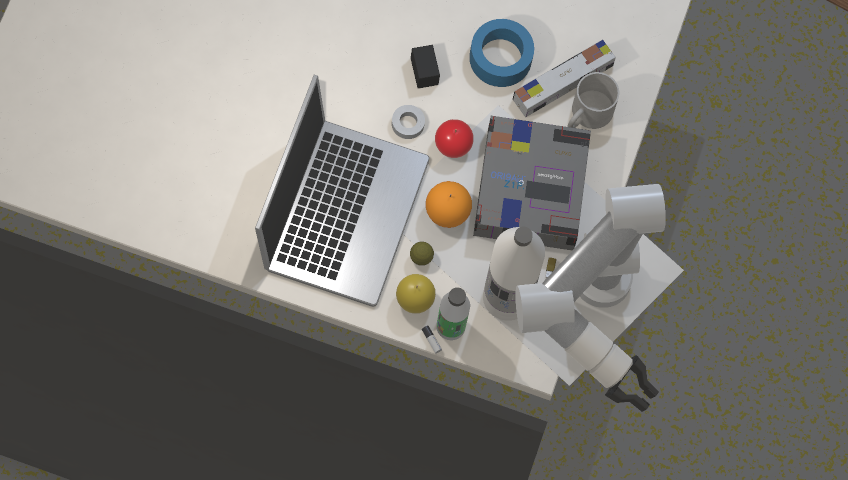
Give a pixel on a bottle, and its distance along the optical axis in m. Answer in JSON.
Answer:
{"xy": [512, 270], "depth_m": 4.924}

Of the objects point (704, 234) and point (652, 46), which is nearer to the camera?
point (652, 46)

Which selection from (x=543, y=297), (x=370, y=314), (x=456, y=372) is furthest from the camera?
(x=456, y=372)

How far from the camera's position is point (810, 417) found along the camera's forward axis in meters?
5.930

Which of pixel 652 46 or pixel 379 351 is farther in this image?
pixel 379 351

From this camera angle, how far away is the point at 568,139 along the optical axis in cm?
521.0

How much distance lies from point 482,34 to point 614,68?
254 millimetres

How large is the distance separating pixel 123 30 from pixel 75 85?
0.138 m

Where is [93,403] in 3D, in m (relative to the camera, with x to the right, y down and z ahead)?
(-0.594, 0.294, 5.231)

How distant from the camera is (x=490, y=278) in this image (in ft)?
16.499

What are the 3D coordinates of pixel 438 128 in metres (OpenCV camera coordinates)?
(0.026, -0.200, 5.220)

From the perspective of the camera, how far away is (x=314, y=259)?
5152 millimetres

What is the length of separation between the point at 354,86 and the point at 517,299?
69.2 centimetres

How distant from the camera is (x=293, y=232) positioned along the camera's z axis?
516.8 cm

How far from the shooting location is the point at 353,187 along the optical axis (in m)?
5.205

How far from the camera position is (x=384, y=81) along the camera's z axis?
5296 mm

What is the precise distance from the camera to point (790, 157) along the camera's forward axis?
6131 mm

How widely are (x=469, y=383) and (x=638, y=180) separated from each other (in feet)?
1.891
